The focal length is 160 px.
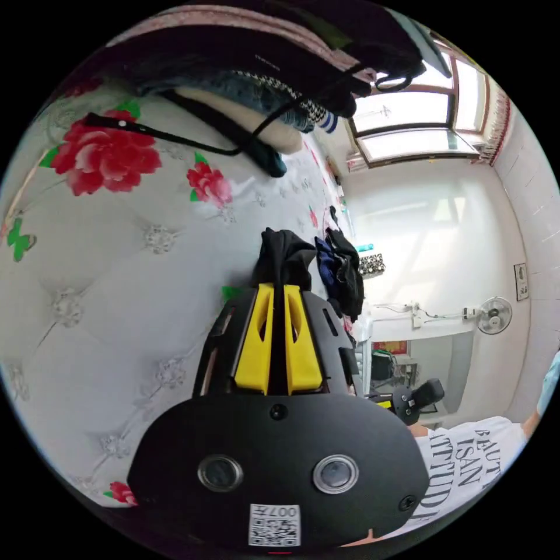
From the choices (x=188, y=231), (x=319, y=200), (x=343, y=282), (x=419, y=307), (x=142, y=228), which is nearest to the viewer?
(x=142, y=228)

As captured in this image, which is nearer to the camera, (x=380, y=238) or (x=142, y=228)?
(x=142, y=228)

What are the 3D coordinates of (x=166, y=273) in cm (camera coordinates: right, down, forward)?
(-15.2, -1.4, 18.6)

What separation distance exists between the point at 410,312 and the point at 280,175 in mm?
2414

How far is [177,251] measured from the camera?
0.202 meters

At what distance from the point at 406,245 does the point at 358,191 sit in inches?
46.41

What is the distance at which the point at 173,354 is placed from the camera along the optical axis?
0.575 feet

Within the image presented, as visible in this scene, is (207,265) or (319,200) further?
(319,200)

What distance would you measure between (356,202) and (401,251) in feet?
3.538

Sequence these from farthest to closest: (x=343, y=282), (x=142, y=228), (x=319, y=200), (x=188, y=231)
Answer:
(x=319, y=200) > (x=343, y=282) > (x=188, y=231) > (x=142, y=228)

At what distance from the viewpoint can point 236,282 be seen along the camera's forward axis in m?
0.294

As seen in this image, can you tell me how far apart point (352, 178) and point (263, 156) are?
2.768 metres

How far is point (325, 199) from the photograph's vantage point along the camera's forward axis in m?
1.128

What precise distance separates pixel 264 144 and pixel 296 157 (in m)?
0.502

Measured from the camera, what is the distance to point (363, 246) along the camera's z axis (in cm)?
214.0

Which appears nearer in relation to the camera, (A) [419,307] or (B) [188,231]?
(B) [188,231]

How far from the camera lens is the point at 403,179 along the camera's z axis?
186.0cm

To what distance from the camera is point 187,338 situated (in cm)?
19.8

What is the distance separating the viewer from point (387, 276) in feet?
6.919

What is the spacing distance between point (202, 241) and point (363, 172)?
3.095 metres

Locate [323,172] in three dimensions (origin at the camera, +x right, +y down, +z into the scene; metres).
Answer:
(0.406, -1.093, 1.368)

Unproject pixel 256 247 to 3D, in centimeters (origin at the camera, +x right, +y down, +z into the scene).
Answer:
(-5.7, -8.2, 35.7)

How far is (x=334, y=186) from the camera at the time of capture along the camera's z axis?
6.146 ft
